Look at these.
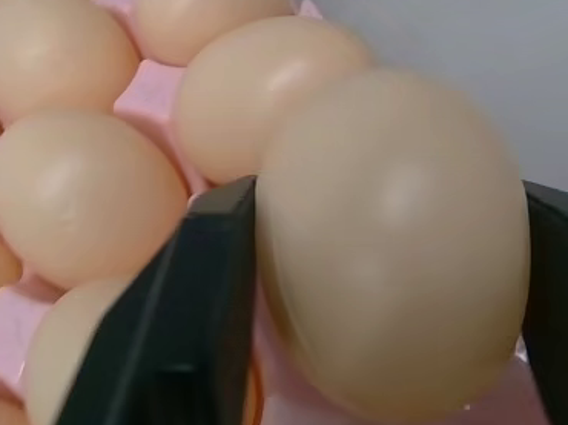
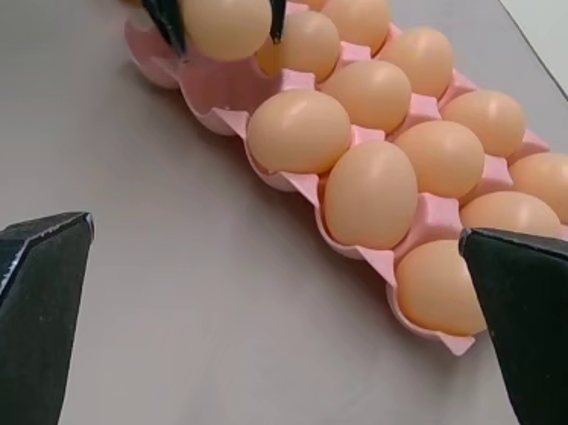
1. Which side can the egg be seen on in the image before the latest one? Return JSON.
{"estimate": "right"}
